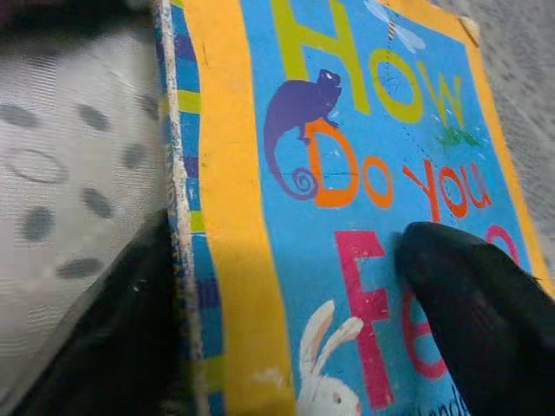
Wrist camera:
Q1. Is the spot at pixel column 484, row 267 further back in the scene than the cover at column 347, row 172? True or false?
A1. False.

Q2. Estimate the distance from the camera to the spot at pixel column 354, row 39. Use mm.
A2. 120 mm.

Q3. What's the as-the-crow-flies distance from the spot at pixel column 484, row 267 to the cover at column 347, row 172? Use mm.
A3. 44 mm.

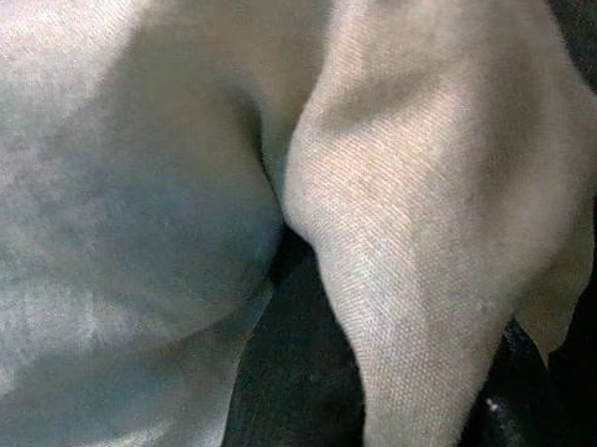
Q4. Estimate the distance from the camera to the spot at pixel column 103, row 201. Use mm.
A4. 64 mm.

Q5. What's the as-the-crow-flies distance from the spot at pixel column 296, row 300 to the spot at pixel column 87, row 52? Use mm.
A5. 39 mm.

